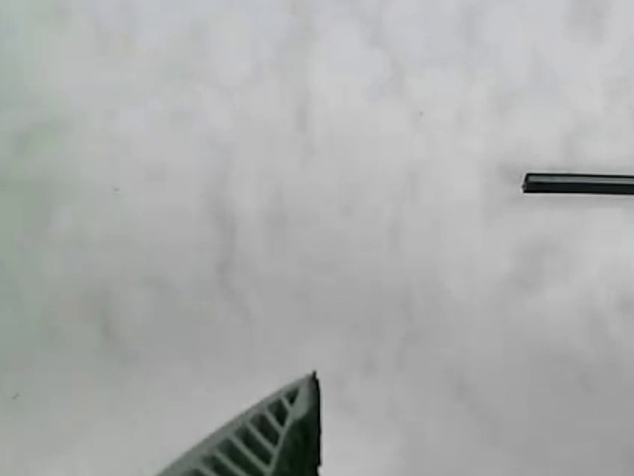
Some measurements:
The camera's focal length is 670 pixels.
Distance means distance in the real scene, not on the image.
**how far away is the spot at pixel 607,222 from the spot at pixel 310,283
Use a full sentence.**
A string stretched from the spot at pixel 310,283 to the spot at pixel 607,222 would measure 7.9 centimetres.

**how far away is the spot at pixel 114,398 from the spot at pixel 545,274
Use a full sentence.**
A string stretched from the spot at pixel 545,274 to the spot at pixel 114,398 would measure 11.8 centimetres.

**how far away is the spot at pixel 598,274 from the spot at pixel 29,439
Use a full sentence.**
A string stretched from the spot at pixel 29,439 to the spot at pixel 598,274 would measure 15.6 centimetres.

